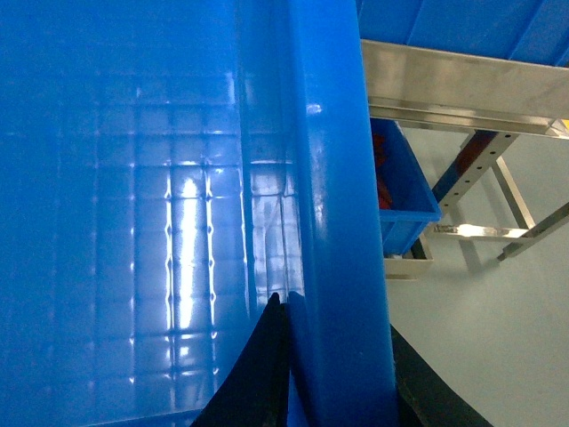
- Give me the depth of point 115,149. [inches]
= 8.6
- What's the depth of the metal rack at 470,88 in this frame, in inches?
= 17.9
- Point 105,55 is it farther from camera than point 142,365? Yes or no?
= Yes
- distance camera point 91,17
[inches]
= 9.8
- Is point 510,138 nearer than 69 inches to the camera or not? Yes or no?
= Yes
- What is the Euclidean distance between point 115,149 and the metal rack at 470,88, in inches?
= 16.9
